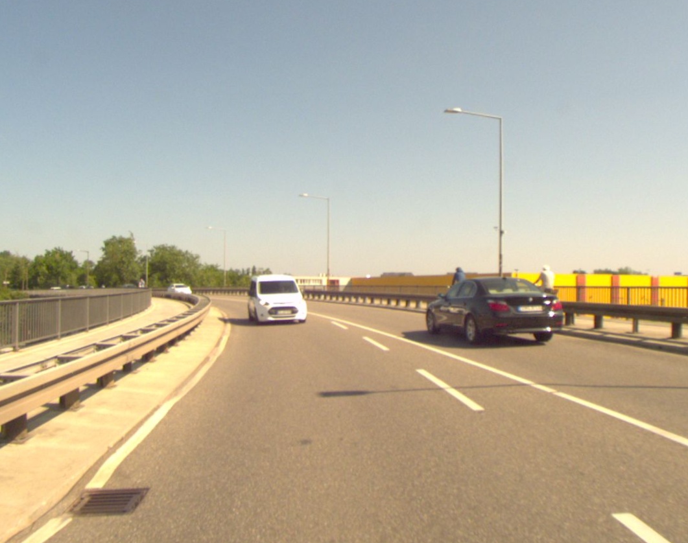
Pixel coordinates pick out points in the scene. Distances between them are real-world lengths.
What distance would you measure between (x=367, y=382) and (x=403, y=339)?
637 centimetres

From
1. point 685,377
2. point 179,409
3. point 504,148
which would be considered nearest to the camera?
point 179,409

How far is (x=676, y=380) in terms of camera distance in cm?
884

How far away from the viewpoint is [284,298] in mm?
20964

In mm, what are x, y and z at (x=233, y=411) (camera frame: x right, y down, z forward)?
(-1471, 1826, 7645)

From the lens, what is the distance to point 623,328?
15.9m

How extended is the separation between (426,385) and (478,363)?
8.02 feet

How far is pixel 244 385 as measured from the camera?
9554 mm

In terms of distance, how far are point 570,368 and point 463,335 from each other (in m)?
3.53

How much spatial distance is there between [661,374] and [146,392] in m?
7.99

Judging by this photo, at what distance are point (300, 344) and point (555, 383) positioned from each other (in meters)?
7.61

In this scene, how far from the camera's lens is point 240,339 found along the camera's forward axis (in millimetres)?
16774

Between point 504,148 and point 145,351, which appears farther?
point 504,148

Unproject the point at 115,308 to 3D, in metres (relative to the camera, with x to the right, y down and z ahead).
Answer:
(-7.52, 1.21, 19.04)

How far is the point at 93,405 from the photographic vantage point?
7.41 metres

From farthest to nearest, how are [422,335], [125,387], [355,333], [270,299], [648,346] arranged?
[270,299], [355,333], [422,335], [648,346], [125,387]

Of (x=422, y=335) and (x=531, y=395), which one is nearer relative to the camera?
(x=531, y=395)

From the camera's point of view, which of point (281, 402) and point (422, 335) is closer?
point (281, 402)

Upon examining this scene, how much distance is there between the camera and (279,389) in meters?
8.95

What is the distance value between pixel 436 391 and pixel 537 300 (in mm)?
4070

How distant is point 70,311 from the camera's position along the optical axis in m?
14.2

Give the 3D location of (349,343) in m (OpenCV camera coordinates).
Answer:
(0.10, 1.85, 15.08)

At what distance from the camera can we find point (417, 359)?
1180cm
